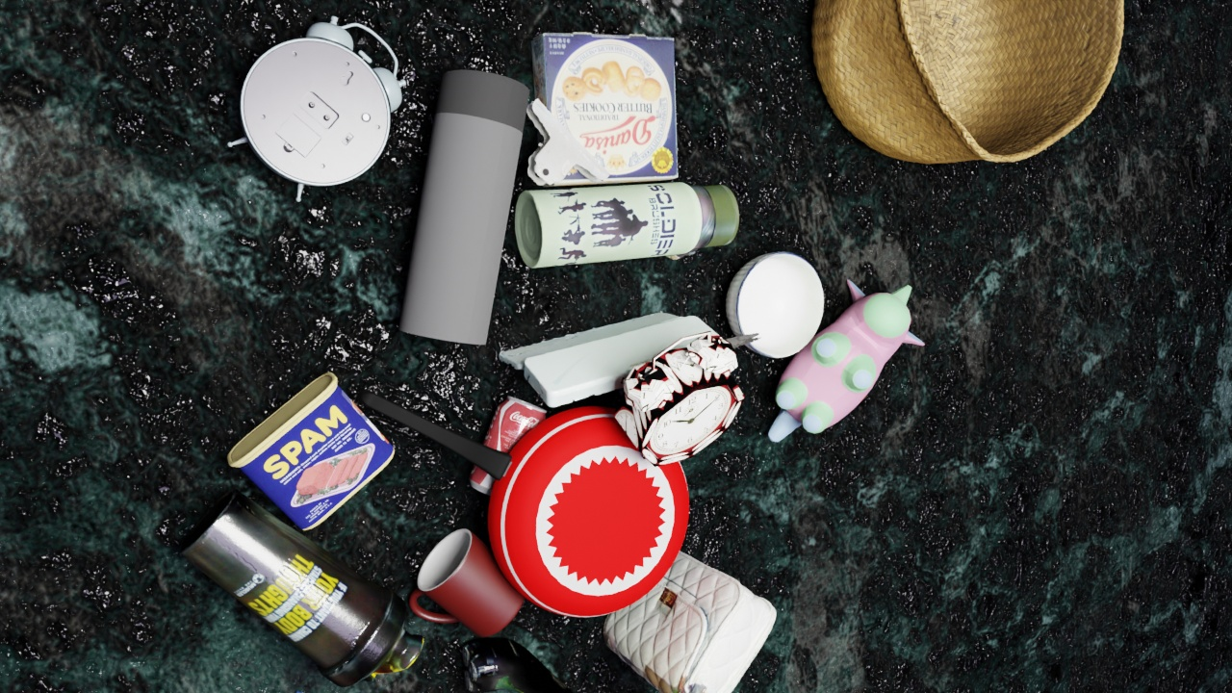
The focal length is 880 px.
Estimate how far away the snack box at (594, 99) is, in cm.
89.5
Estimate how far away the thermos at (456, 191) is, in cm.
82.4
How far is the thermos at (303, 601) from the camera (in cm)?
80.4
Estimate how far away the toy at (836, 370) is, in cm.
103.6
